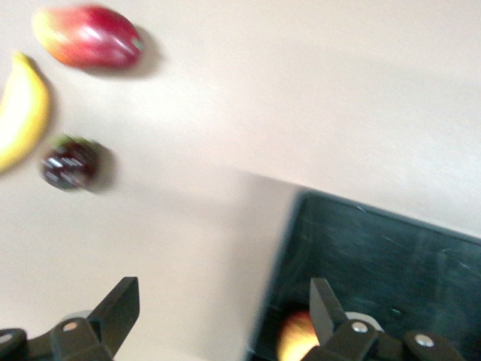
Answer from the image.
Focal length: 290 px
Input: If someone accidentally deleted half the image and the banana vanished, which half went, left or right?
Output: left
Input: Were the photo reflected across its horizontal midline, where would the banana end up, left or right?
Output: left
